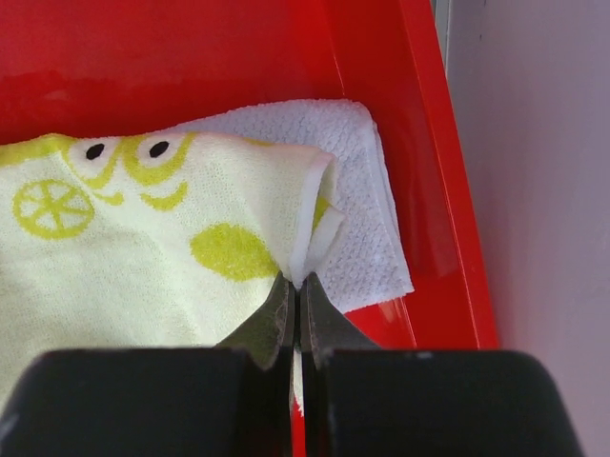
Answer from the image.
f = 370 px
What's the depth to the spot at pixel 327,345? (in inches) Round it. Don't use digits.
three inches
how far is it the spot at pixel 327,345 to the spot at pixel 317,46
(in inches) Round it. Don't use digits.
seven inches
Quick one: the spot at pixel 309,254 or the spot at pixel 468,151, which is farther out from the camera?
the spot at pixel 468,151
Depth reading at the spot at pixel 605,257? (in inches) Round it. Don't use digits.
six inches
Looking at this photo, is the spot at pixel 317,46 farther from the camera than the spot at pixel 124,168? Answer yes or no.
yes
The spot at pixel 468,151 and the spot at pixel 309,254: distance? (in inches) Round it. Don't use digits.
seven inches
